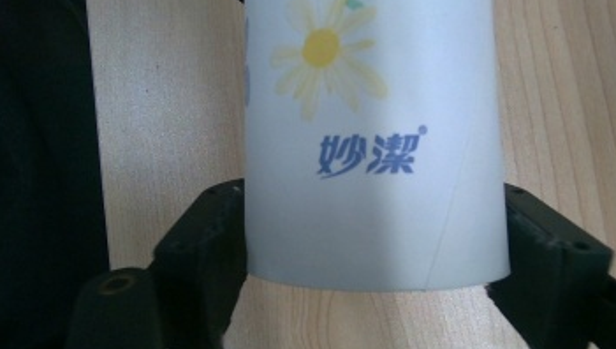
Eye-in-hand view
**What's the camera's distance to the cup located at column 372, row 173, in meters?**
0.06 m

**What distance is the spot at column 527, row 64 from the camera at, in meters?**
0.16 m

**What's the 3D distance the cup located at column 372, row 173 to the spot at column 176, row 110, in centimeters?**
13 cm

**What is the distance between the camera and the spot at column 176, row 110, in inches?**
7 in

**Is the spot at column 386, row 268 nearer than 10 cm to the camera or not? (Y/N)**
Y

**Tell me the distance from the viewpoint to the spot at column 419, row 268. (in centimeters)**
6 cm

